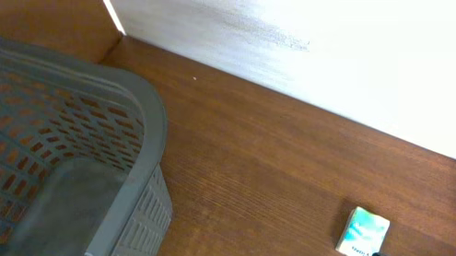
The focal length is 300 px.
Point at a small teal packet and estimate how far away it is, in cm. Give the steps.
Position in the image: (367, 226)
Opposite edges: (344, 228), (380, 244)
Apparent size = √((380 - 344)² + (244 - 228)²) = 39 px
Physical size ≈ 5.6 cm
Distance from the camera = focal length × physical size / apparent size = 300 × 5.6 / 39 = 43.1 cm
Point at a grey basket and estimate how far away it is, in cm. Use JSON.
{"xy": [46, 121], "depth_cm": 43.0}
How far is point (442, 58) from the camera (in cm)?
37.7
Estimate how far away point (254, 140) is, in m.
0.56
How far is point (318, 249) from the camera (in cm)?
47.7
